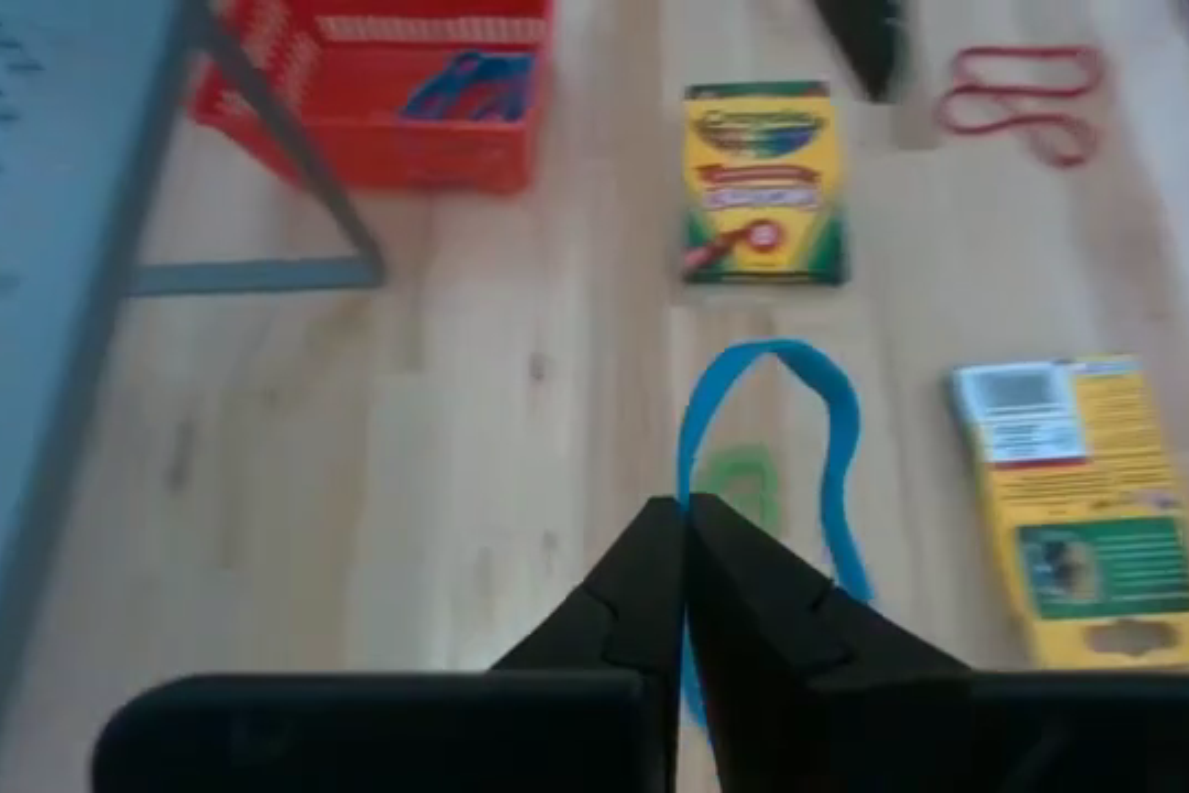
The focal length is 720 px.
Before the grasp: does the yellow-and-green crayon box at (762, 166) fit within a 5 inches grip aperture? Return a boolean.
true
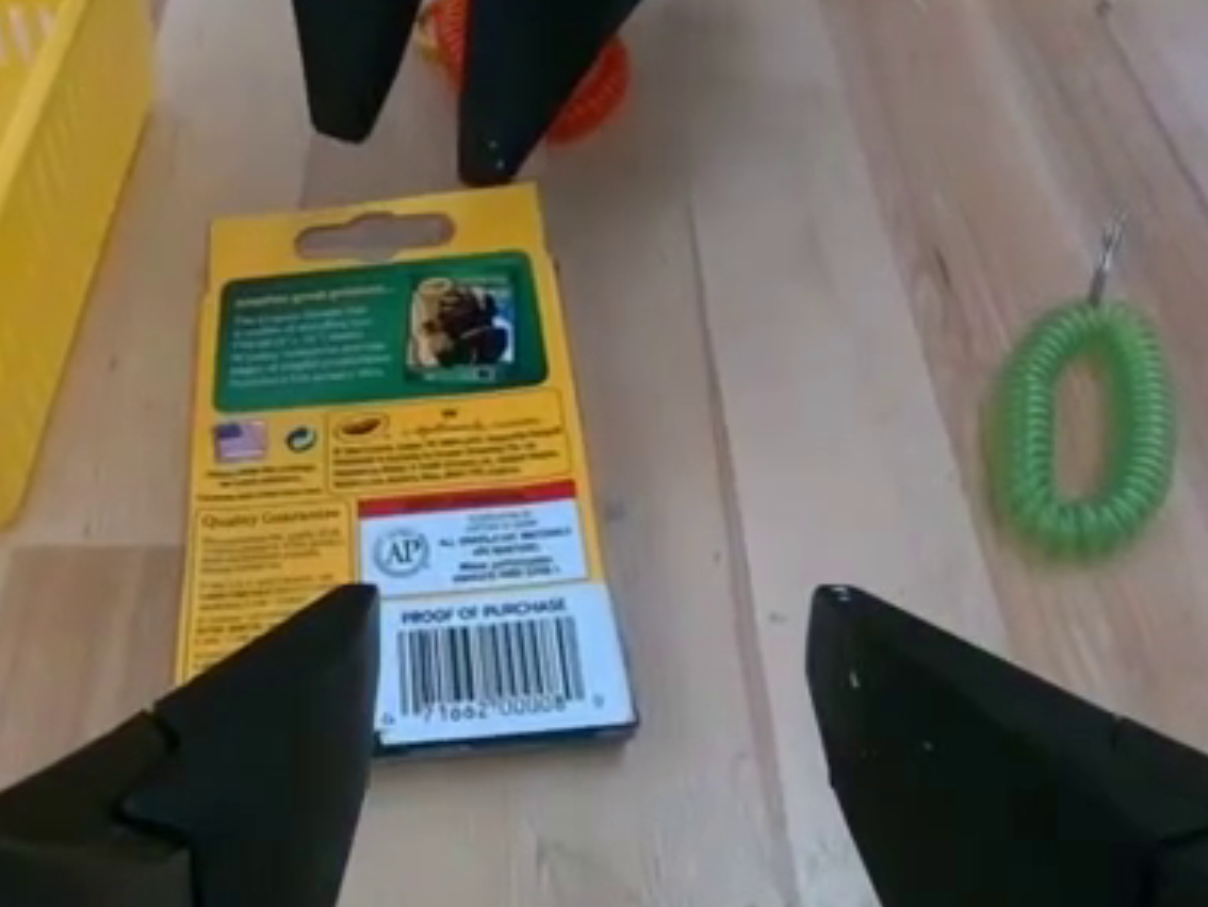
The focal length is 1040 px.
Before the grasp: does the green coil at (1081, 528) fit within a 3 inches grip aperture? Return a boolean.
true
